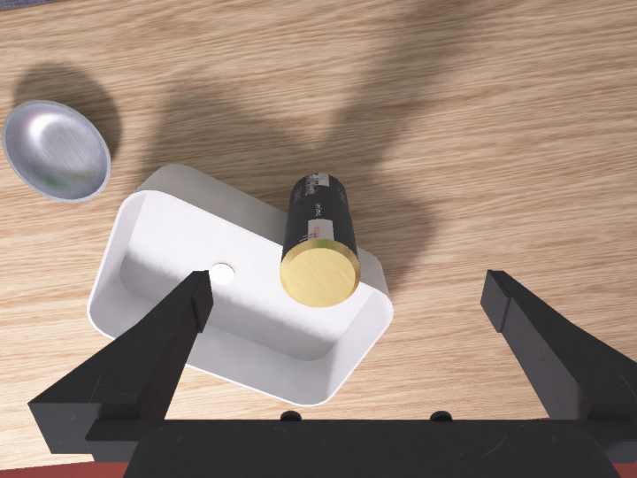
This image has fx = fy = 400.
Query: whats closer to the camera the coin at pixel (221, 273) or the can at pixel (319, 243)
Result: can
Query: How far is the spot at (341, 273) from me, looking through this camera? Measure in inches. Leave out the unit.
Result: 10.1
Query: Less than 10 inches between the lens and the bin at pixel (246, 307)? Return a boolean.
Result: False
Query: The bowl at pixel (57, 150) is how far from the camera? Measure in inches. Leave out the unit.
Result: 13.8
